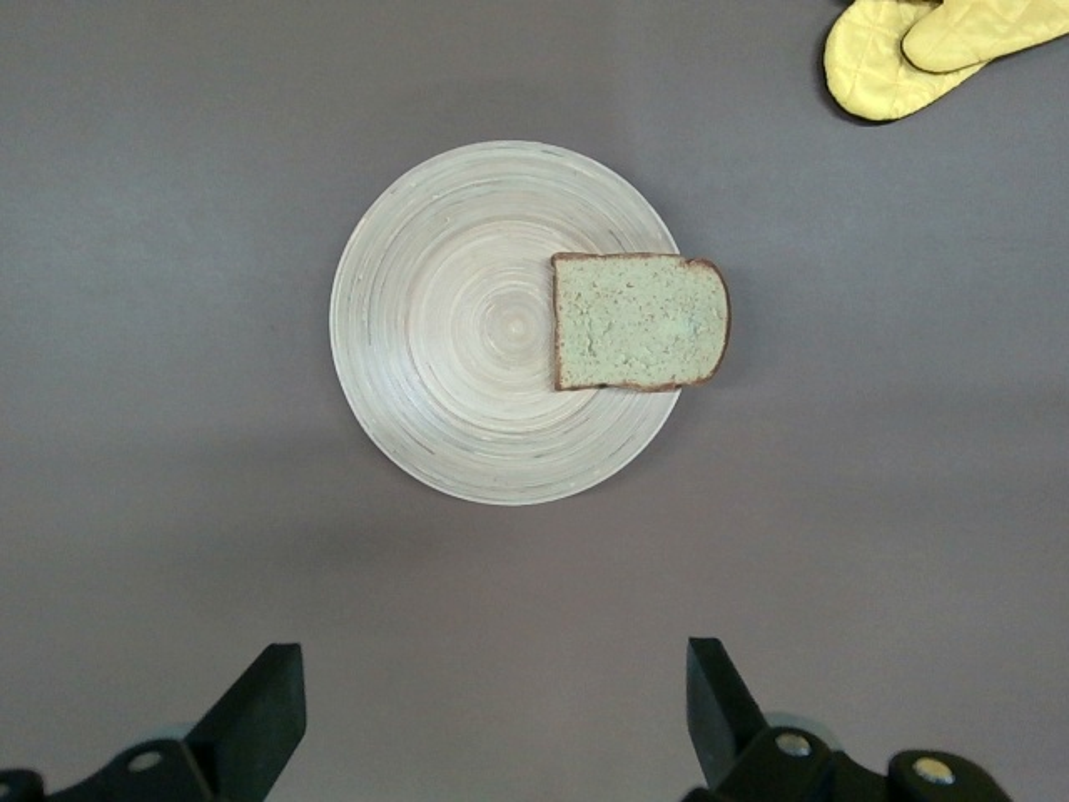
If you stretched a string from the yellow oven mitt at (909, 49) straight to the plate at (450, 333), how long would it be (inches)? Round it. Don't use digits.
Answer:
seventeen inches
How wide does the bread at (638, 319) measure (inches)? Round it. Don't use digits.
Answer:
six inches
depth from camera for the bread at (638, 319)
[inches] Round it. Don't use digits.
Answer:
twenty-one inches
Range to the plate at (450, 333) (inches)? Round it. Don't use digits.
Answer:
twenty-two inches
